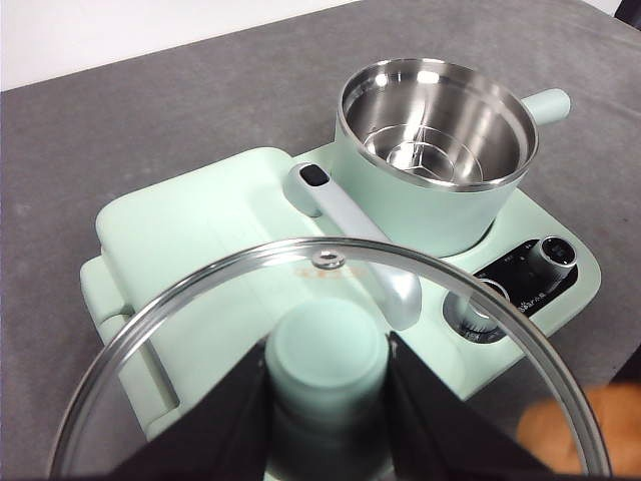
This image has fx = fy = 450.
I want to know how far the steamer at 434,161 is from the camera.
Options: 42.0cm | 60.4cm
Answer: 42.0cm
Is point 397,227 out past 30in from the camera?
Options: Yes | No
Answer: No
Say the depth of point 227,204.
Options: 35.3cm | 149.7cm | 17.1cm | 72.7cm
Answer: 35.3cm
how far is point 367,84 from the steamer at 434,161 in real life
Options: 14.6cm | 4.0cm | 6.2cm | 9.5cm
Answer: 9.5cm
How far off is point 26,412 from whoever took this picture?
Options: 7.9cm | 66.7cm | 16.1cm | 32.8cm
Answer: 32.8cm
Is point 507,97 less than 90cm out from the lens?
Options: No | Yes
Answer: Yes
